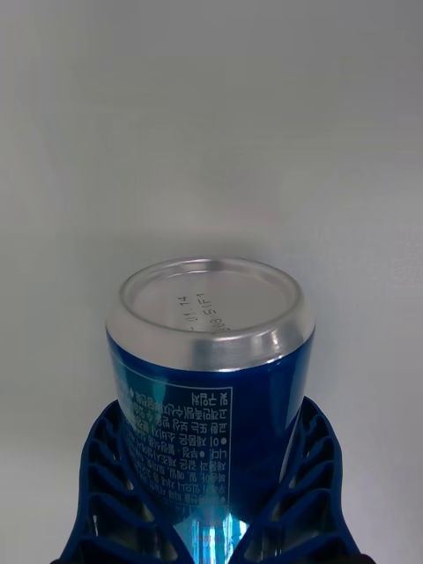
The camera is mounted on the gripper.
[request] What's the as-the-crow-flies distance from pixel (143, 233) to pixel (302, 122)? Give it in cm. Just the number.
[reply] 6.3
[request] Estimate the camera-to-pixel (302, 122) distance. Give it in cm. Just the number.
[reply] 10.6
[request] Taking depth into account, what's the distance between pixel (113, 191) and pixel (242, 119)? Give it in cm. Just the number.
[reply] 4.9
